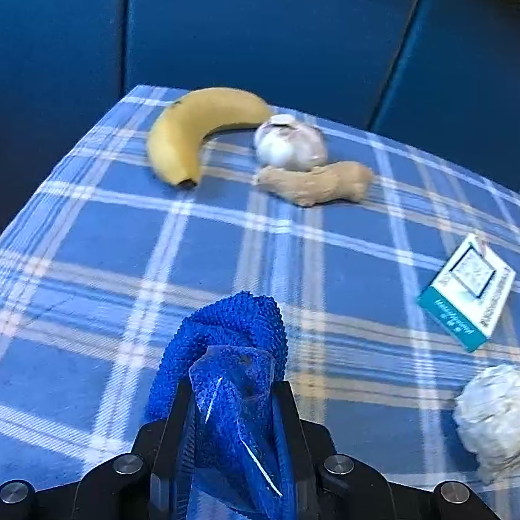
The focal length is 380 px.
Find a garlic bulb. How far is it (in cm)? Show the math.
Location: (288, 144)
Edge pixels: (253, 136), (326, 148)
Size in pixels = √((326 - 253)² + (148 - 136)²) = 74 px
True size ≈ 5.4 cm
Depth = focal length · true size / size in pixels = 380 · 5.4 / 74 = 27.7 cm
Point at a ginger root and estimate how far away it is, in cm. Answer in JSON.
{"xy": [343, 179], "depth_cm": 25.2}
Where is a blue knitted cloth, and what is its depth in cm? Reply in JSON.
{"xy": [230, 346], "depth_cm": 12.6}
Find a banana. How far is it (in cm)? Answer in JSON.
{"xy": [209, 110], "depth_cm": 27.0}
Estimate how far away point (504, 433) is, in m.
0.13
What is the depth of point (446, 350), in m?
0.20
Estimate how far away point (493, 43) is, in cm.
40.0
